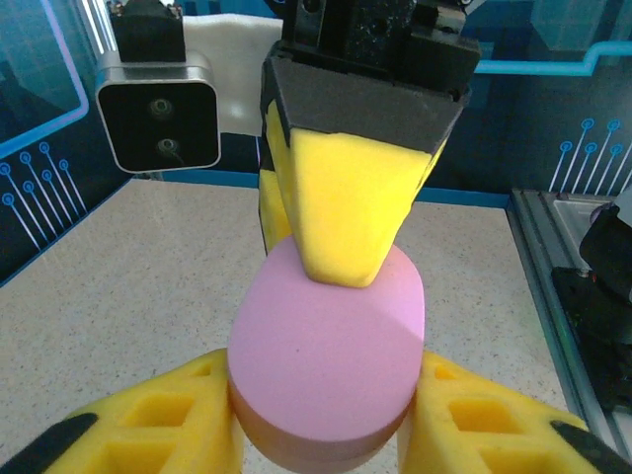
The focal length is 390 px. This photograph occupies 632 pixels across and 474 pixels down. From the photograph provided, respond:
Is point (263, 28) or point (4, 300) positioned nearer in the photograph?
point (263, 28)

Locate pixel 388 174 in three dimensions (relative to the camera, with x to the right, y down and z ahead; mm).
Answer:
(17, -14, 89)

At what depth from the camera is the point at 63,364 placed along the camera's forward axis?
42.2cm

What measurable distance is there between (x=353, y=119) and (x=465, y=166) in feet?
2.103

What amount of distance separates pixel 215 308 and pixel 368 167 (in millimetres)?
429

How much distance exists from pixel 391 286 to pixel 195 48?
119 millimetres

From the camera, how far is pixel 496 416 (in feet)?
0.216

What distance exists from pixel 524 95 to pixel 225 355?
0.656 meters

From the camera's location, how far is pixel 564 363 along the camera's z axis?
1.320 feet

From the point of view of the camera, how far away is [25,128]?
0.566 metres

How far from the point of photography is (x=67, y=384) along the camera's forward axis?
15.82 inches

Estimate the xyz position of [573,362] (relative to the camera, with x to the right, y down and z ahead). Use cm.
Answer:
(26.8, 13.2, 39.6)

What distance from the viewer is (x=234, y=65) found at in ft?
0.497

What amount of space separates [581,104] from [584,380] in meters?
0.419

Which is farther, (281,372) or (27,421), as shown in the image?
(27,421)

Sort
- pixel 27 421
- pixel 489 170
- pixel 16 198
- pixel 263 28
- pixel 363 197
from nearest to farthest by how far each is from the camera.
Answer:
1. pixel 363 197
2. pixel 263 28
3. pixel 27 421
4. pixel 16 198
5. pixel 489 170

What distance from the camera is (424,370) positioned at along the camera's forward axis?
2.99 inches

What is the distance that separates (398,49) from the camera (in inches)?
4.85

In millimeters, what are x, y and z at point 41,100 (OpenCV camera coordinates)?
(-421, -209, 585)

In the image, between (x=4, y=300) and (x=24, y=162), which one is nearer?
(x=4, y=300)

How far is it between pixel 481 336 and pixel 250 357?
1.385 feet

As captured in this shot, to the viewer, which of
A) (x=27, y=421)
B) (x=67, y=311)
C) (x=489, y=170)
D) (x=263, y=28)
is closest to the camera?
(x=263, y=28)

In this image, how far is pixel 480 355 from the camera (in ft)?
1.353
